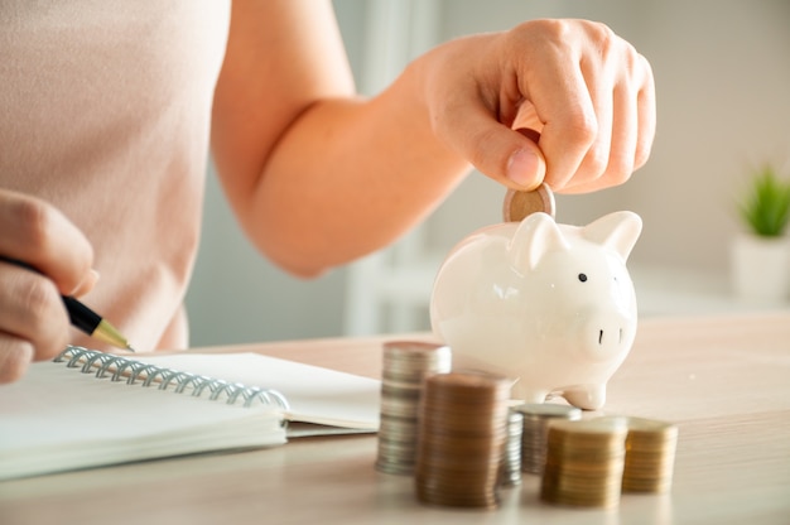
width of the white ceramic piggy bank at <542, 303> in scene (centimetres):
8.7
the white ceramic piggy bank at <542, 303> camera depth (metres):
0.721
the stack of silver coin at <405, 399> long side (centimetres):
5.0
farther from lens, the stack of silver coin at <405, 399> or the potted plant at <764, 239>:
potted plant
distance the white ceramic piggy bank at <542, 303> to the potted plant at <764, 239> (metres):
1.288
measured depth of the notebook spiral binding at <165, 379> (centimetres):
72.1
